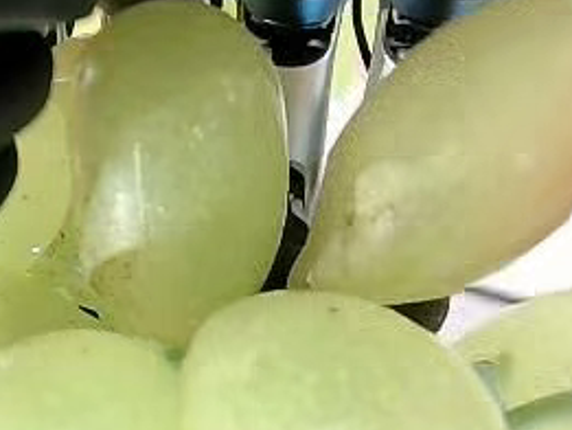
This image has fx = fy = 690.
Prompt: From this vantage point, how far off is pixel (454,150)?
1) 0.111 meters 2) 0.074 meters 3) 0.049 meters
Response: 2

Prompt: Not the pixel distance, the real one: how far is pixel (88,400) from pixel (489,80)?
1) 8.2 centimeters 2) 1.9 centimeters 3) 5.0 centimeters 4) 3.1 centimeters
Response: 3

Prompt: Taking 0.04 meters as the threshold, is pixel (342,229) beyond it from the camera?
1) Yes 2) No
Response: 1

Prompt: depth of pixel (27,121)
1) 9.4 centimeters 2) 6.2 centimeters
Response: 2

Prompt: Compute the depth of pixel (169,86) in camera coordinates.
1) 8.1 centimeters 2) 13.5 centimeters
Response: 1

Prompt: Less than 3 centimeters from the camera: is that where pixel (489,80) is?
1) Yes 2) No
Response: 2

